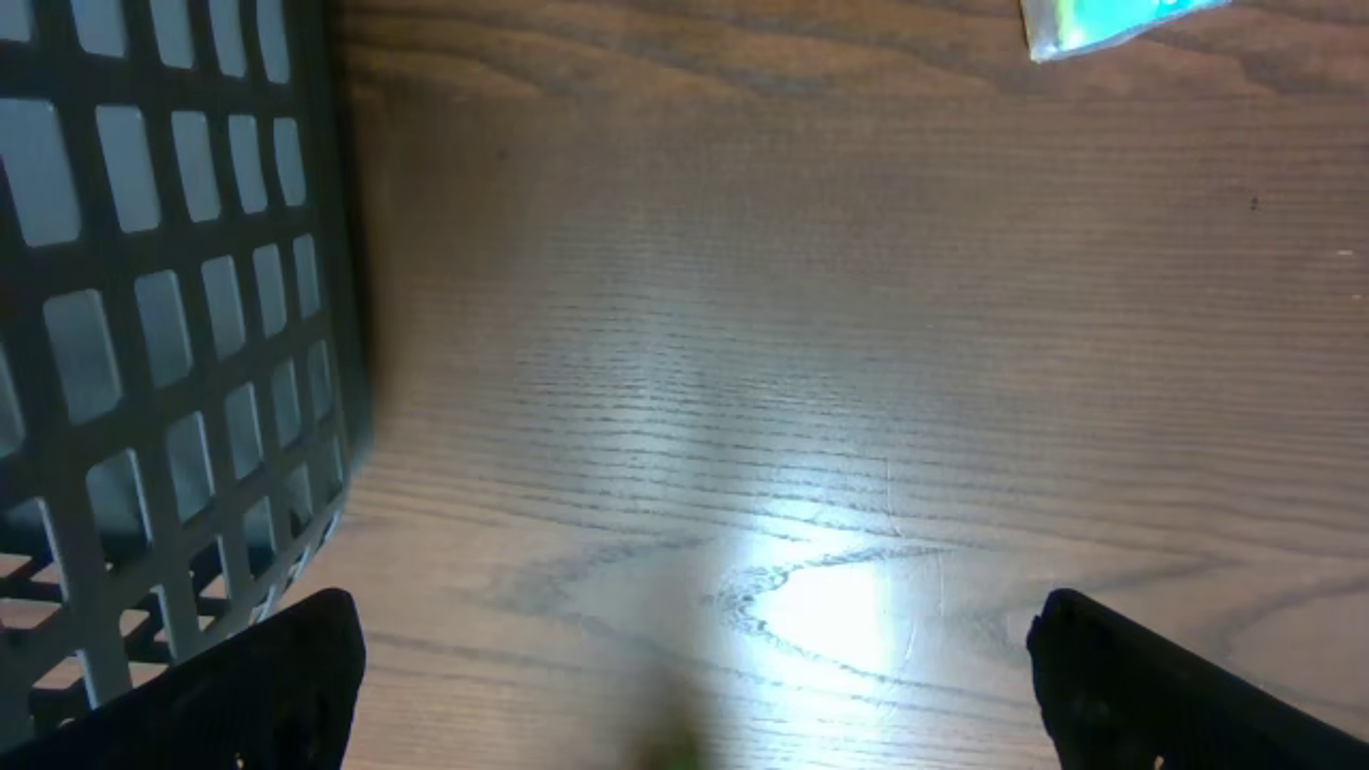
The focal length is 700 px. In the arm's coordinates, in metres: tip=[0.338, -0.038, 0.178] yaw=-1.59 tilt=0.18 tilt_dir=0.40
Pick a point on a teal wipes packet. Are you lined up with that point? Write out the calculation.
Teal wipes packet: at (1057, 39)
Spot straight below the gripper: (722, 334)
Gap right in the image ≈ 0.099 m
Gap up in the image ≈ 0.101 m
Image right, in the arm's axes = (cos(yaw), sin(yaw)) = (cos(-1.59), sin(-1.59)) = (-0.019, -1.000)
Image up, in the arm's axes = (-sin(yaw), cos(yaw)) = (1.000, -0.019)
Move = gap right · image right + gap up · image up = 0.099 · (-0.019, -1.000) + 0.101 · (1.000, -0.019) = (0.099, -0.101) m
Target = tip + move = (0.338, -0.038) + (0.099, -0.101) = (0.437, -0.139) m
Length of the move = √(0.099² + (-0.101)²) = 0.141 m
Lined up (within 0.02 m)? 0.141 ≥ 0.02, so no
